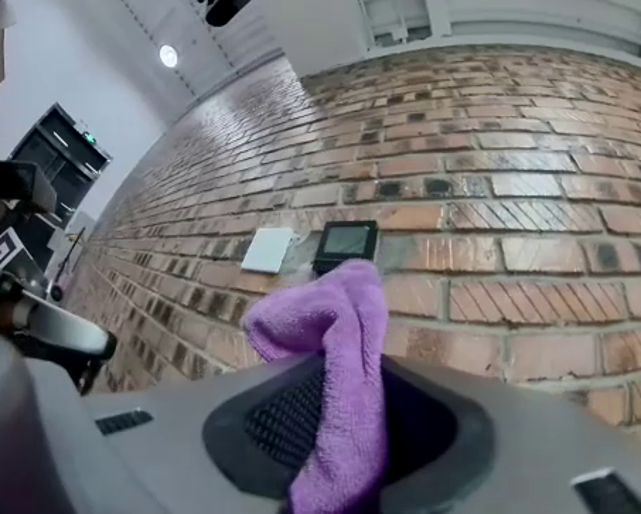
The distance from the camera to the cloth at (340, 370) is 95 millimeters.
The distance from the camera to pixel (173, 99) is 3474 millimeters.
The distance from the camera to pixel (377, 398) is 92 millimeters.
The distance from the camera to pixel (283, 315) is 117 millimeters.
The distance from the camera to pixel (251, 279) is 383 millimeters.
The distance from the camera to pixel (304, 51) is 825 millimeters.
